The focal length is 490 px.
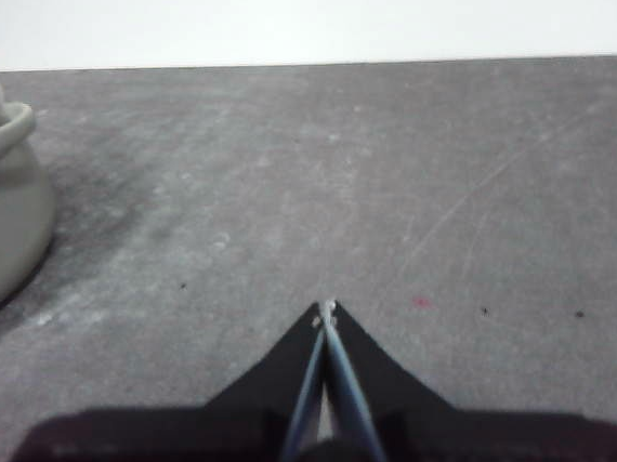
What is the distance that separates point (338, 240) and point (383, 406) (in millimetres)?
283

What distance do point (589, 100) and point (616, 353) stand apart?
1.252 feet

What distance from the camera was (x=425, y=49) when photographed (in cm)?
71.7

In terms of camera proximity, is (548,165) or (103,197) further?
(103,197)

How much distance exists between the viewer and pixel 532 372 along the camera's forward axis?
0.250 metres

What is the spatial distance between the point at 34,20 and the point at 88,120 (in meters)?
0.334

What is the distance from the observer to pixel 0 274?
308 mm

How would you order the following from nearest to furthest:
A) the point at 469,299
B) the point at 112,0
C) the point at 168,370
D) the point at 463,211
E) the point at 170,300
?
the point at 168,370, the point at 469,299, the point at 170,300, the point at 463,211, the point at 112,0

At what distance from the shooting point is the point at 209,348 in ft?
0.942

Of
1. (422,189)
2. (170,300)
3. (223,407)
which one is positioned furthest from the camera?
(422,189)

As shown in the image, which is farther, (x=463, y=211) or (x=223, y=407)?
(x=463, y=211)

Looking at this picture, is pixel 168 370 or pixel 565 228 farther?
pixel 565 228

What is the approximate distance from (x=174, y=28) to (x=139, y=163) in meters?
0.375

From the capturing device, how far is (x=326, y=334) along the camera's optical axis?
0.111 metres

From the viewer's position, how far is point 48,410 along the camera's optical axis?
10.33 inches

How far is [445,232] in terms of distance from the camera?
35.7 centimetres

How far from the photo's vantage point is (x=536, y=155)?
1.445 feet

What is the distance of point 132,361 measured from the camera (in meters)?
0.285

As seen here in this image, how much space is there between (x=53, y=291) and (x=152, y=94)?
0.419 meters

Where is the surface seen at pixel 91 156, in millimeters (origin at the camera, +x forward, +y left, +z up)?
(530, 231, 80)

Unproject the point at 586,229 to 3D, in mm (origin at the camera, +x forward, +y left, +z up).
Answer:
(342, -197, 1)

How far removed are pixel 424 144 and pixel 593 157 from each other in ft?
0.492

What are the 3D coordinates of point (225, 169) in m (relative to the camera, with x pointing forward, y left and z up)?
(0.477, 0.080, 0.060)
